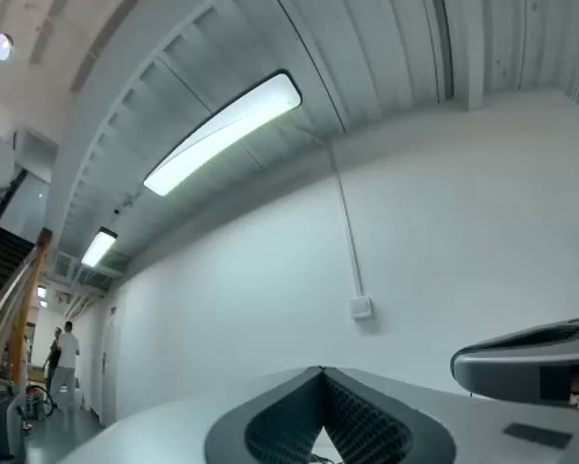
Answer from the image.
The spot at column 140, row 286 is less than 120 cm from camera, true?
nope
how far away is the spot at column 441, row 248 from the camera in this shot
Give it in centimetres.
71.2 cm
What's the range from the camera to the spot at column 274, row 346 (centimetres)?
92.1 cm
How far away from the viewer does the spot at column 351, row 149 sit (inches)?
51.1 in
